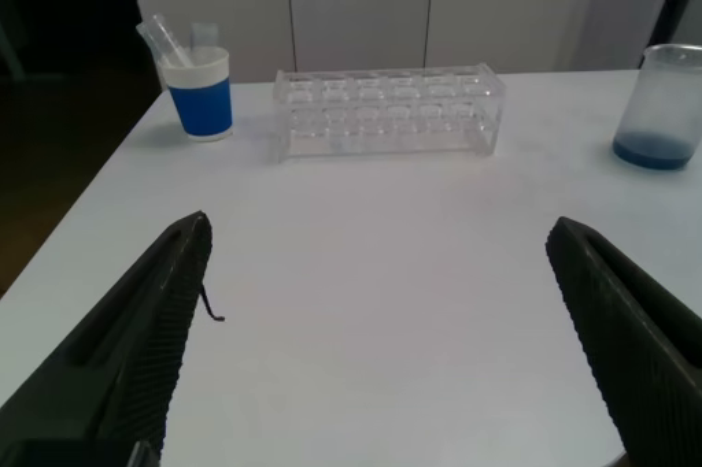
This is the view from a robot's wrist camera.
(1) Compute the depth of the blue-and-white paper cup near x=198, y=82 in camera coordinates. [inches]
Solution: 18.9 in
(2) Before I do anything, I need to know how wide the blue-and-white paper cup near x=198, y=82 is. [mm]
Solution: 64 mm
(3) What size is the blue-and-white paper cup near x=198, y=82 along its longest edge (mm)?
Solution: 104 mm
